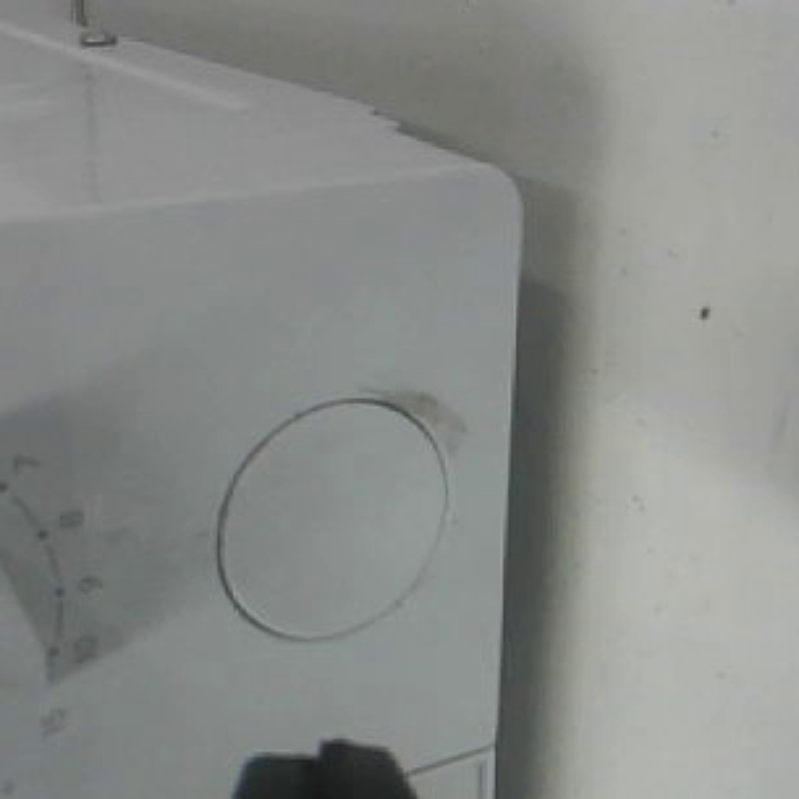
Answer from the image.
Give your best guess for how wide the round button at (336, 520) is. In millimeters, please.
35 millimeters
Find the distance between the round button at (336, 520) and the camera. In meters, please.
0.177 meters
